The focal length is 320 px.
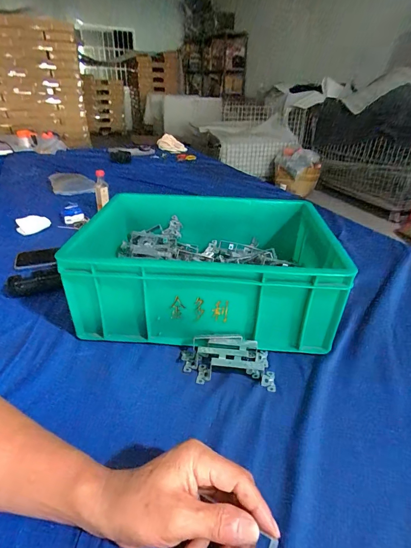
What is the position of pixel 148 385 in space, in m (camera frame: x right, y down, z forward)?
(-0.079, 0.154, 0.444)

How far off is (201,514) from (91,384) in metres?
0.26

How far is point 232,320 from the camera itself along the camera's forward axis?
0.46 metres

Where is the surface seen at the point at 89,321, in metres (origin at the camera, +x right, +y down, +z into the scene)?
(-0.177, 0.072, 0.485)

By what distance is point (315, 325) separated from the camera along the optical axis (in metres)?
0.46

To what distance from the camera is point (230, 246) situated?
26.70 inches

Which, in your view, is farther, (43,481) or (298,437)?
(298,437)

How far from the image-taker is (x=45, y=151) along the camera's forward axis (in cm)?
155.1

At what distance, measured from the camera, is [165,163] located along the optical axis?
152.8 centimetres

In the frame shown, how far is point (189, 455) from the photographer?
0.26 metres

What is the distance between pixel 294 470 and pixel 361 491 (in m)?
0.07

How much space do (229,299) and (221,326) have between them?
51 mm

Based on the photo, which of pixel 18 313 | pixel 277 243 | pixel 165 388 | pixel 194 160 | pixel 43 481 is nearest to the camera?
pixel 43 481

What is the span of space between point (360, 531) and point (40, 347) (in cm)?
45.4

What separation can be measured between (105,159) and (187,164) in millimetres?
387

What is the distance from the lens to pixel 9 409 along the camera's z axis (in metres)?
0.33

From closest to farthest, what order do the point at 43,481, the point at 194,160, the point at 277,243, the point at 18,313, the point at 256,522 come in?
the point at 256,522, the point at 43,481, the point at 18,313, the point at 277,243, the point at 194,160

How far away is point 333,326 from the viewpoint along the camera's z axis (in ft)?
1.49

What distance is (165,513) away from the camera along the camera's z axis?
0.767ft

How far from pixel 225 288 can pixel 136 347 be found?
16.8 cm

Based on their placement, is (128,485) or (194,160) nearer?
(128,485)

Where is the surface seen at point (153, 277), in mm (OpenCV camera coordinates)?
(-69, 5, 426)
